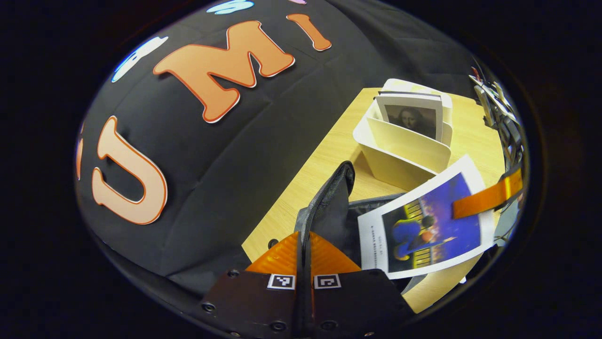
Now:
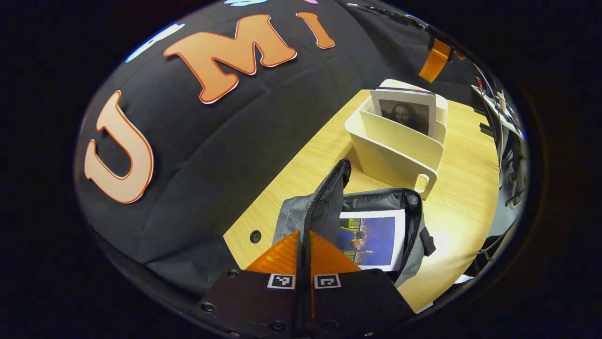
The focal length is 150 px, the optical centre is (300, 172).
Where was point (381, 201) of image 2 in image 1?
moved
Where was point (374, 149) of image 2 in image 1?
[384, 157]
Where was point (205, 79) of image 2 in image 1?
[204, 96]
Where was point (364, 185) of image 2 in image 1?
[378, 190]
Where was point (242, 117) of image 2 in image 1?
[248, 131]
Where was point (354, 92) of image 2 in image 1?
[357, 92]
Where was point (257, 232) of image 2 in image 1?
[275, 241]
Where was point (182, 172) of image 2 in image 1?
[195, 191]
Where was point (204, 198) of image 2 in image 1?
[220, 213]
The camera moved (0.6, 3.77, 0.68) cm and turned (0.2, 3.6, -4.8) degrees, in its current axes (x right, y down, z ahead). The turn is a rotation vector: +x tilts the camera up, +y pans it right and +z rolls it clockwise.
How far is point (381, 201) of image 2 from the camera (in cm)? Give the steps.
Same point in image 1: it moved, so can't triangulate
Depth ~ 31.6 cm
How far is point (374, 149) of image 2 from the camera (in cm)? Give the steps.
Same point in image 1: (384, 157)
Lens distortion: too large to triangulate
Depth ~ 29.5 cm
